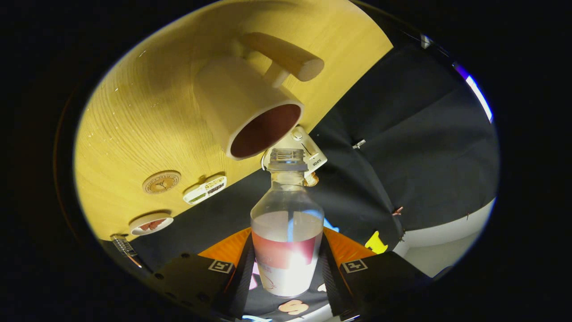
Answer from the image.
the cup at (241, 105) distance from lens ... 0.074 meters
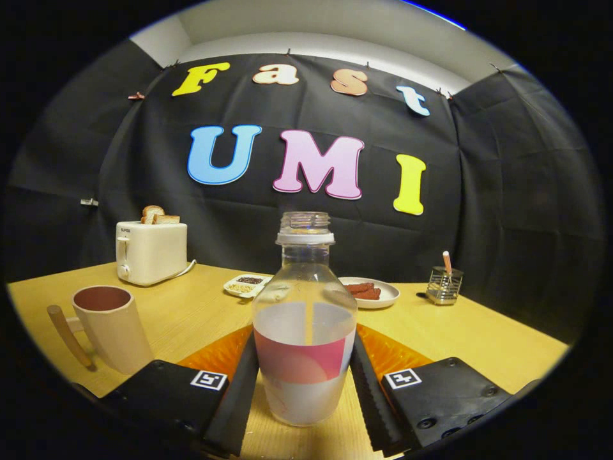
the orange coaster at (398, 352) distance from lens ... 0.088 meters
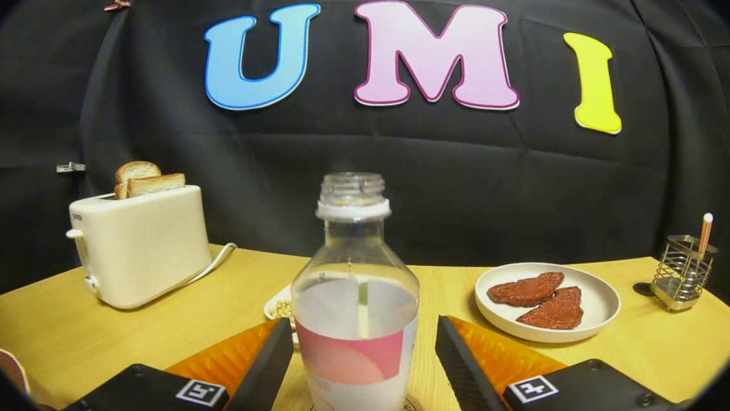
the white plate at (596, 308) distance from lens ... 0.259 meters
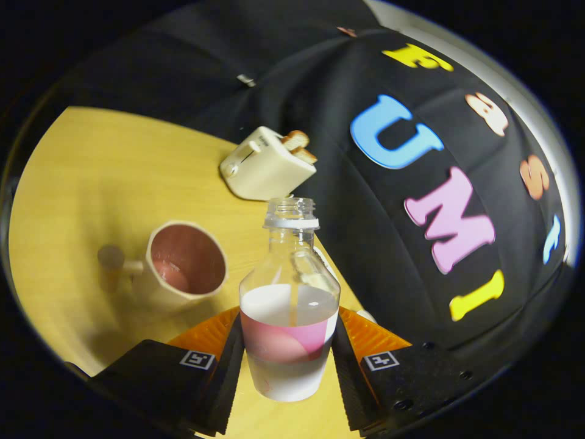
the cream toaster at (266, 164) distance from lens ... 0.415 meters
